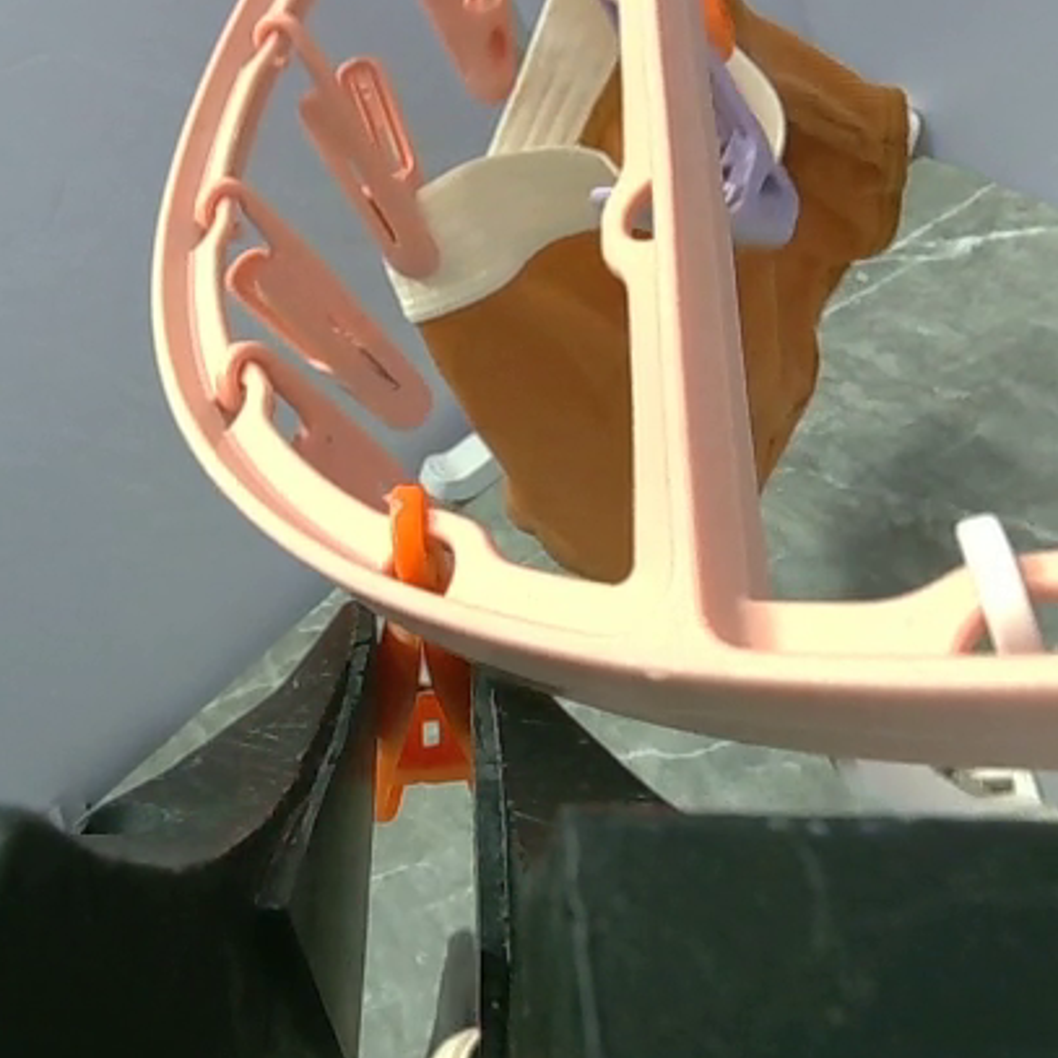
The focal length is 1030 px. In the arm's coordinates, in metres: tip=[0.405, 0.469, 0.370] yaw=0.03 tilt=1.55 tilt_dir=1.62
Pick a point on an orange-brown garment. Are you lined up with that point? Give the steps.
Orange-brown garment: pixel (534, 360)
Going straight down, the gripper lands at: (428, 631)
Error right in the image: about -0.016 m, ignoring height (the point only appears right of the landing spot because of the viewpoint)
Error up in the image: about 0.134 m
Image right, in the arm's axes = (cos(yaw), sin(yaw)) = (cos(0.03), sin(0.03)) = (1.000, 0.030)
Image up, in the arm's axes = (-sin(yaw), cos(yaw)) = (-0.030, 1.000)
Move = error right * image right + error up * image up = -0.016 * (1.000, 0.030) + 0.134 * (-0.030, 1.000) = (-0.020, 0.134) m
Goal = tip + move = (0.405, 0.469) + (-0.020, 0.134) = (0.385, 0.603) m
Distance to move = sqrt((-0.020)^2 + 0.134^2) = 0.135 m
Lined up (within 0.02 m)? 0.135 >= 0.02, so no
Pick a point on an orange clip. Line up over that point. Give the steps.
Orange clip: pixel (425, 718)
Going straight down, the gripper lands at: (428, 631)
Error right in the image: about 0.000 m
Error up in the image: about -0.013 m
Image right, in the arm's axes = (cos(yaw), sin(yaw)) = (cos(0.03), sin(0.03)) = (1.000, 0.030)
Image up, in the arm's axes = (-sin(yaw), cos(yaw)) = (-0.030, 1.000)
Move = error right * image right + error up * image up = 0.000 * (1.000, 0.030) + (-0.013) * (-0.030, 1.000) = (0.000, -0.013) m
Goal = tip + move = (0.405, 0.469) + (0.000, -0.013) = (0.405, 0.456) m
Distance to move = sqrt(0.000^2 + (-0.013)^2) = 0.013 m
Lined up to begin with (within 0.02 m)? 0.013 < 0.02, so yes
